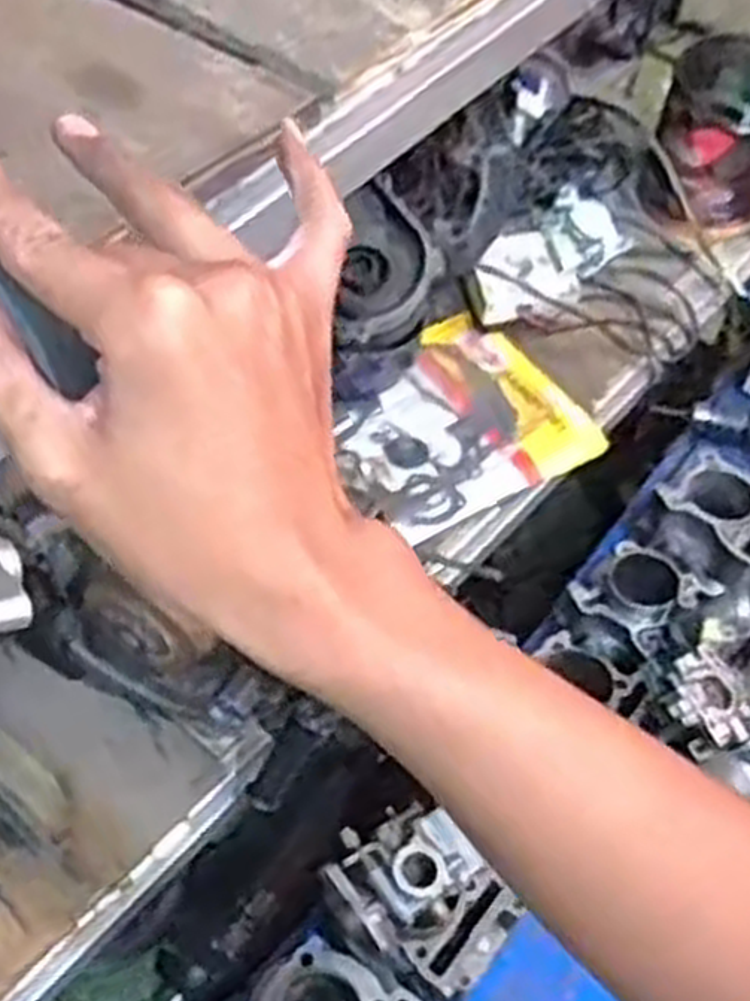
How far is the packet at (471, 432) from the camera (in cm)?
122.7
